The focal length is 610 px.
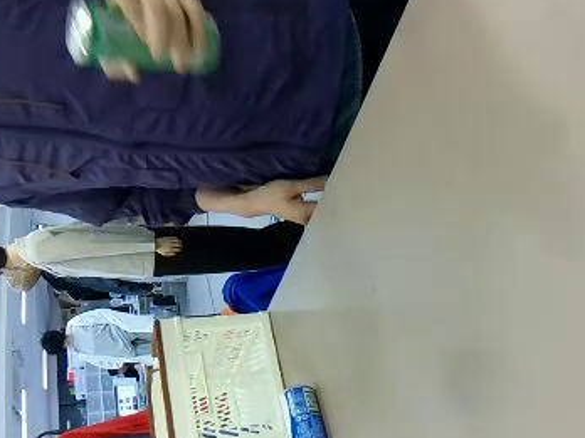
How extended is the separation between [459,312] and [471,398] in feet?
0.247

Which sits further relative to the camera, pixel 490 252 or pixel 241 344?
pixel 241 344

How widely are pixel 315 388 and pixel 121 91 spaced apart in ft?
1.616

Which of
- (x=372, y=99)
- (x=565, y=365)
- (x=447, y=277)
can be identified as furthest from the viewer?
(x=372, y=99)

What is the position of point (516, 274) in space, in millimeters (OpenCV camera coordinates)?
(172, 38, 440)

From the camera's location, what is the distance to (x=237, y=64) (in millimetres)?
747

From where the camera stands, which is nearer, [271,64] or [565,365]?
[565,365]

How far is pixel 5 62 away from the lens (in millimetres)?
682

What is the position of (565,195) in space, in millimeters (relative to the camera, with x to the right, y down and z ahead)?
(187, -20, 388)

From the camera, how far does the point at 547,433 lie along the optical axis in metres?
0.395

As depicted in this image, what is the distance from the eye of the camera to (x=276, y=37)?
2.467 feet

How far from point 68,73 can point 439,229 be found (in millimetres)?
481

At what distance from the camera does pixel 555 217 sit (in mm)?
398

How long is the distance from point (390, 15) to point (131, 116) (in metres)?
0.388

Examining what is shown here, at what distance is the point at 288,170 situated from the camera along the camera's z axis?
85.8 cm

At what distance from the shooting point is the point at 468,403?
1.624 feet

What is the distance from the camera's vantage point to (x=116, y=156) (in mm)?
772

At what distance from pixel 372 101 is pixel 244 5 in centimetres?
21.4

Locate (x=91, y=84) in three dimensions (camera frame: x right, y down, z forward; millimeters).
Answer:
(-246, -173, 716)

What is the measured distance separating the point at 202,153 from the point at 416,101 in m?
0.329

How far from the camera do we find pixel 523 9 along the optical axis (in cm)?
41.4

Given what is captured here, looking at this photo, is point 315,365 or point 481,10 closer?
point 481,10

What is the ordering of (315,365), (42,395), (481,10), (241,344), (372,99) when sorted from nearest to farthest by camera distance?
(481,10) → (372,99) → (315,365) → (241,344) → (42,395)
